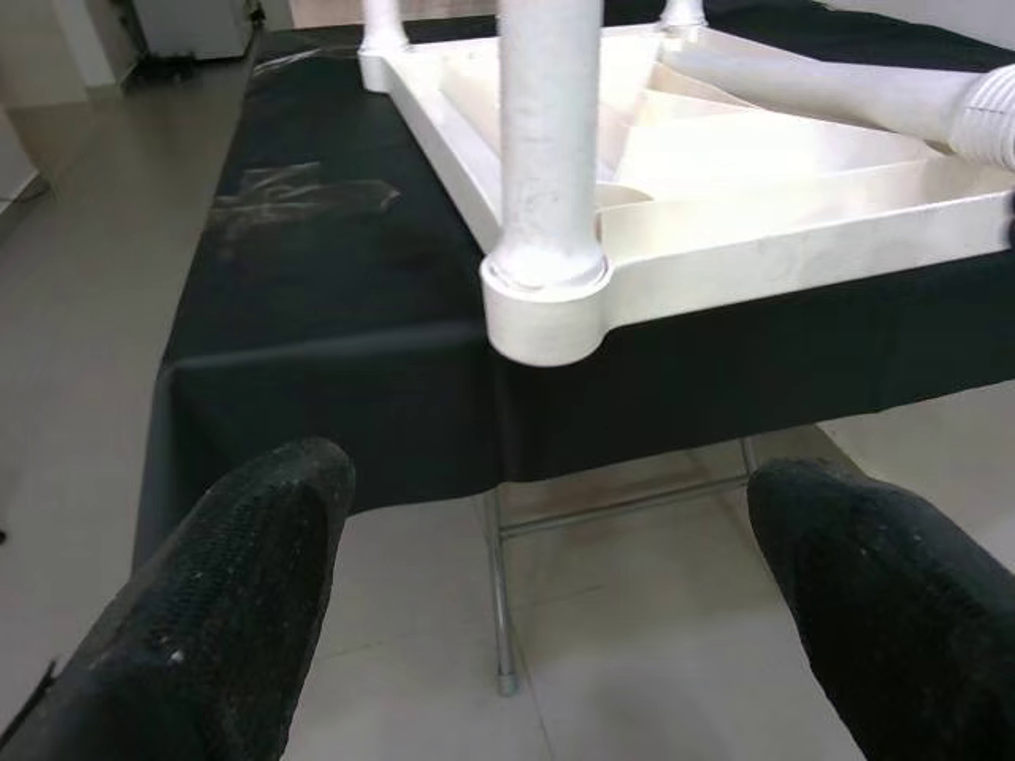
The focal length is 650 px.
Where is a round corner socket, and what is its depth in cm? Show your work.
Location: (555, 325)
Endpoints: (486, 311), (607, 317)
Apparent size = √((607 - 486)² + (317 - 311)²) = 121 px
Real size ≈ 4.8 cm
Depth = focal length × real size / apparent size = 650 × 4.8 / 121 = 25.8 cm
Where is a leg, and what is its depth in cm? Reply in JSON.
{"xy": [495, 543], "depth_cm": 85.0}
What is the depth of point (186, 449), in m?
0.29
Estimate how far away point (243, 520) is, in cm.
7.2
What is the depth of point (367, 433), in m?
0.31
